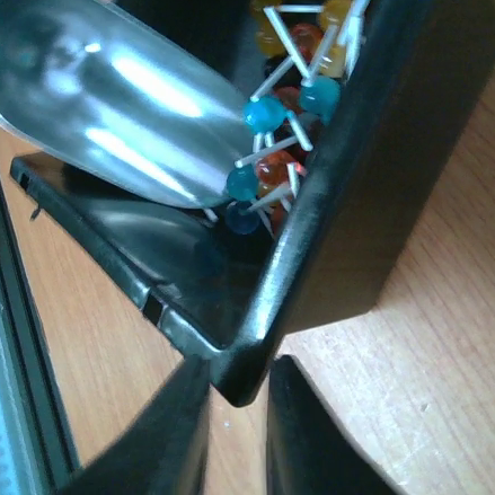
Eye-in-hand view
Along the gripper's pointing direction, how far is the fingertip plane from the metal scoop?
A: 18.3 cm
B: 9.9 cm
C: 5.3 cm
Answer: B
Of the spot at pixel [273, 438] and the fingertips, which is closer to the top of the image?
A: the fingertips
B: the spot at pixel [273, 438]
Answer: A
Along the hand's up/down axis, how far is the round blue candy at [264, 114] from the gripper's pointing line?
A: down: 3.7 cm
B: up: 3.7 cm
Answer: B
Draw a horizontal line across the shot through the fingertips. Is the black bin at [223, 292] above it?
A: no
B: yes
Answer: B
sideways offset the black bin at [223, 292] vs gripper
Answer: left: 0.6 cm
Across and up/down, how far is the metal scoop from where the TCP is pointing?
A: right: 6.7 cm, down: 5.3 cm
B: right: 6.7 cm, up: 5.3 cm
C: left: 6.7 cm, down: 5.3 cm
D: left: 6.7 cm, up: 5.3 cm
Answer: D
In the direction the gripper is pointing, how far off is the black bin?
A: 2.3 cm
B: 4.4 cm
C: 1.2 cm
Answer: B
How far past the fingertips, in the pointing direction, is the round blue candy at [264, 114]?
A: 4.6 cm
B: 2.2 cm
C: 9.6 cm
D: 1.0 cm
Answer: C
